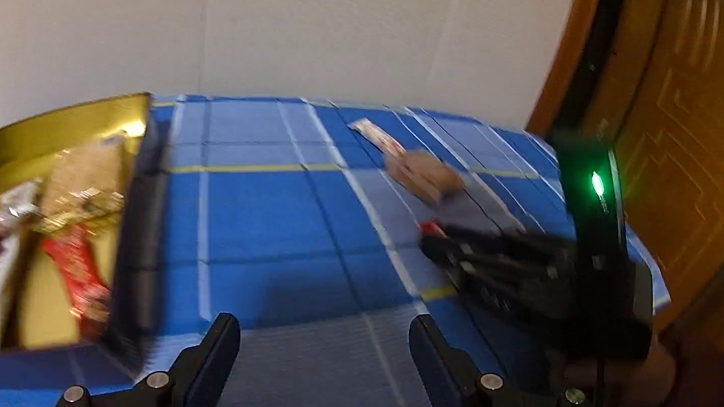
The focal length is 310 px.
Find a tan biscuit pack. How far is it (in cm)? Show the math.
Position in the image: (427, 178)
Endpoints: (395, 153), (450, 194)
Span in pixels = sqrt((450 - 395)^2 + (194 - 153)^2) = 69 px
True span: about 6.8 cm
Distance from the camera = focal length * true span / span in pixels = 310 * 6.8 / 69 = 30.6 cm
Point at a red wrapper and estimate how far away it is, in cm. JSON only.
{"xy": [76, 272], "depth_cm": 13.9}
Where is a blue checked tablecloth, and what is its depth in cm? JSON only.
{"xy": [286, 231], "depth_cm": 23.0}
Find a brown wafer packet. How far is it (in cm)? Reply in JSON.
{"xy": [84, 181], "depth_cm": 18.5}
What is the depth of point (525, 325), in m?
0.127
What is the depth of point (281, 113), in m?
0.371
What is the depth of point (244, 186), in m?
0.259
